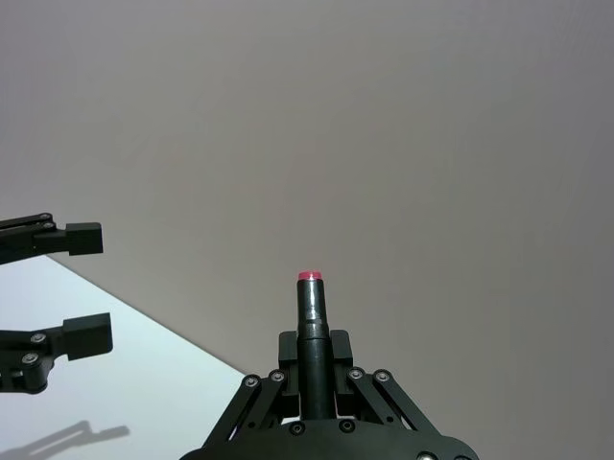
Input: Give the depth of the spot at pixel column 308, row 80 relative to the camera. Reply in plain English.
Output: It's about 30.8 centimeters away.
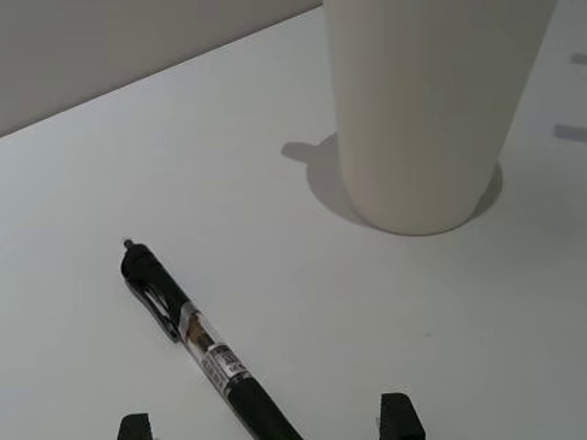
Input: Give the depth of the holder at column 433, row 79 relative to the camera. Reply in plain English.
Output: It's about 19.2 centimeters away.
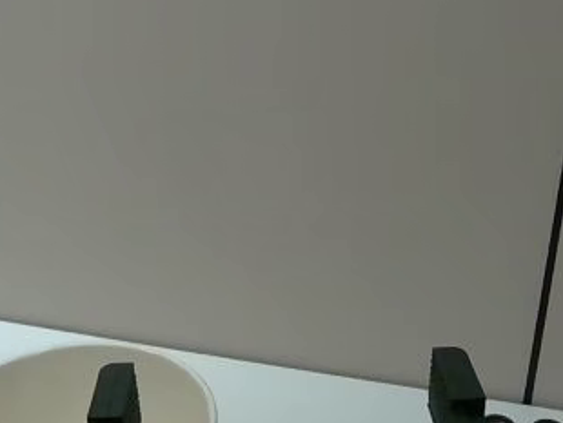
Input: Give the depth of the spot at pixel column 253, row 198 relative to the camera. Reply in plain English.
Output: It's about 40.8 centimeters away.
